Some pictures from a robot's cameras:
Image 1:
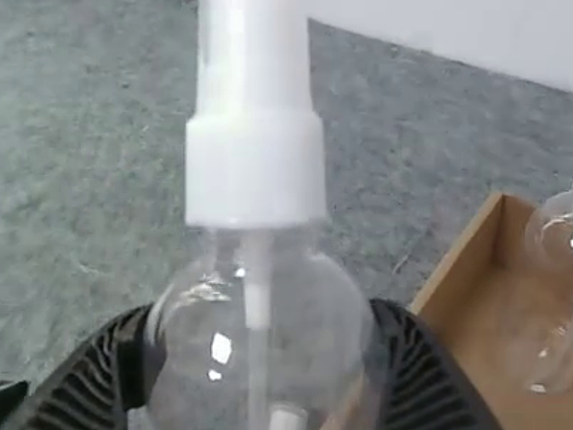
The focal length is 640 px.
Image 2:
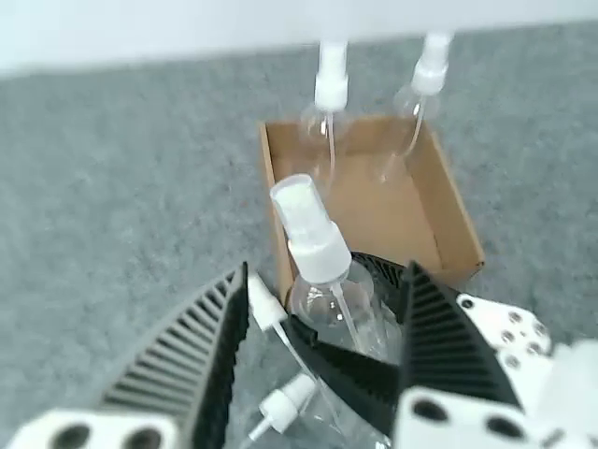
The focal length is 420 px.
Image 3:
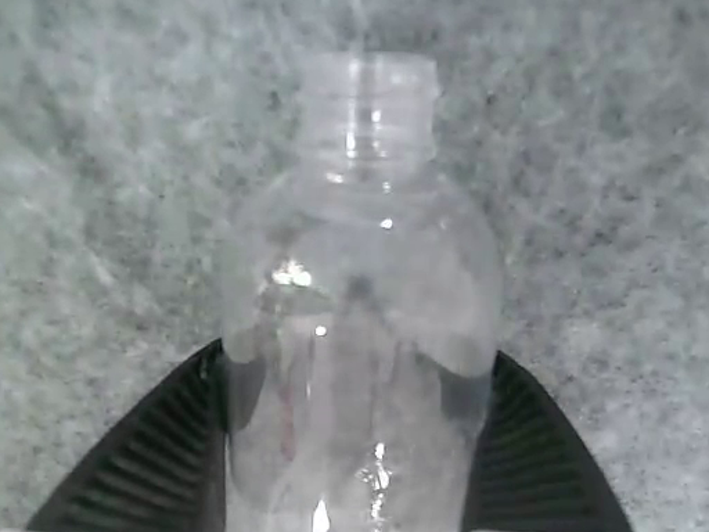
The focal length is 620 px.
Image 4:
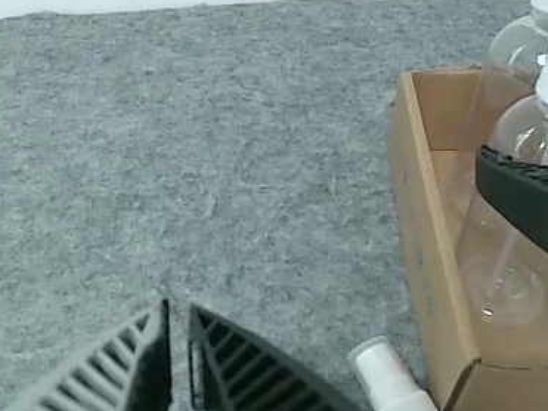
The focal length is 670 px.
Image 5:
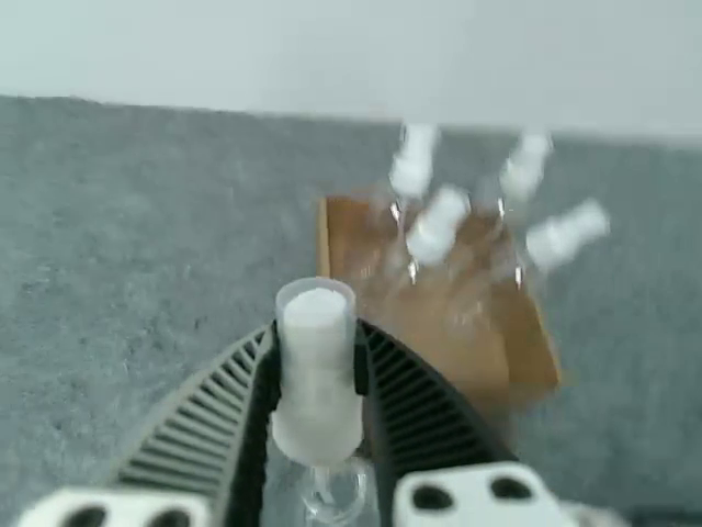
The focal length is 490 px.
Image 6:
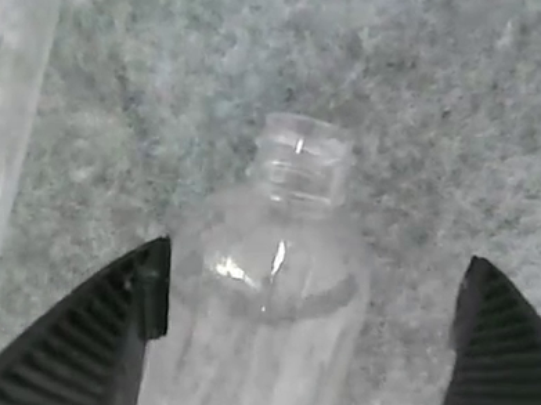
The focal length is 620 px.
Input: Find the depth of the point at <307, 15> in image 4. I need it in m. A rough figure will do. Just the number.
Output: 0.48
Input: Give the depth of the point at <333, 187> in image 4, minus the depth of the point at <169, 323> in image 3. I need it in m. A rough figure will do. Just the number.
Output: 0.23
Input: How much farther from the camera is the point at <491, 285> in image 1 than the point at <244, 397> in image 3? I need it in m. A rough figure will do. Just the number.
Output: 0.23
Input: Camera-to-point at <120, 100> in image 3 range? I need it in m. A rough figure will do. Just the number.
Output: 0.11
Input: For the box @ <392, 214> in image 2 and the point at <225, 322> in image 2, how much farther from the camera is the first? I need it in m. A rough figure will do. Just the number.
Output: 0.31
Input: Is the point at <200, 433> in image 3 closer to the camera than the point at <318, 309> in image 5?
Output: yep
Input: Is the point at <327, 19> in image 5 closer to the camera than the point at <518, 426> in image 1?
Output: nope
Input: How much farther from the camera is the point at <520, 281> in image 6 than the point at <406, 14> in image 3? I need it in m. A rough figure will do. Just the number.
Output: 0.06
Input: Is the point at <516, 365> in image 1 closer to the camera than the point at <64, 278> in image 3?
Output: nope
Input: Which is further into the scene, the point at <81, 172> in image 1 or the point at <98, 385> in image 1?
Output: point at <81, 172> in image 1
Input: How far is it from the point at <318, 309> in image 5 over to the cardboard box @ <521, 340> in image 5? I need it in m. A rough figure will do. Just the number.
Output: 0.32
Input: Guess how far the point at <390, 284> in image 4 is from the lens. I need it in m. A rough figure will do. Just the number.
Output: 0.31
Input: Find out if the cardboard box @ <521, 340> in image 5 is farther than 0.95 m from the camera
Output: nope
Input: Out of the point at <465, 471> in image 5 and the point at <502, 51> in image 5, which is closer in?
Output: point at <465, 471> in image 5
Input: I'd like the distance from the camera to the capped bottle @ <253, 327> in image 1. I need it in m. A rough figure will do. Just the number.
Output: 0.10
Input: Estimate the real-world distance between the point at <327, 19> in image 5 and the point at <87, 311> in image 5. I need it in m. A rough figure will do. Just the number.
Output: 0.34
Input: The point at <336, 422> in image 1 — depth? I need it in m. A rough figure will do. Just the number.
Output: 0.11
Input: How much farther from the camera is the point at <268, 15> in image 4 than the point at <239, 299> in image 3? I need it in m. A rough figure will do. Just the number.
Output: 0.36
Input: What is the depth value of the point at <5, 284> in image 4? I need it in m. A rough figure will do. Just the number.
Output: 0.31
